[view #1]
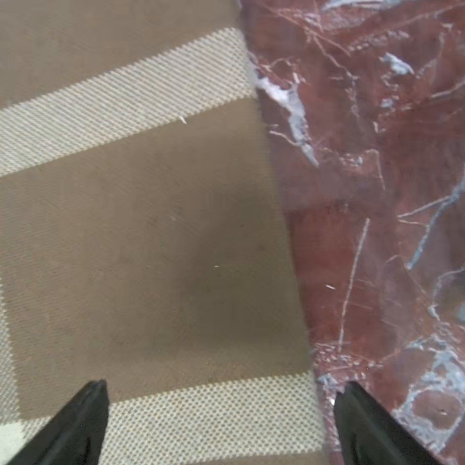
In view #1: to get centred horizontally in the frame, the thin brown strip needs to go right.
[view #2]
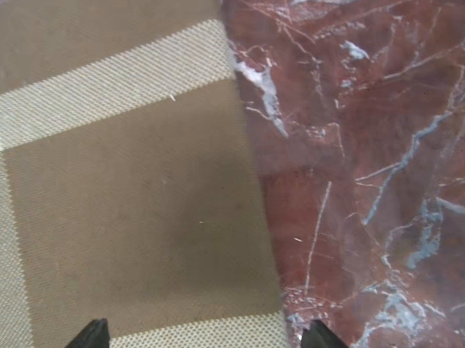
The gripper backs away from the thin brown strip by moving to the right.
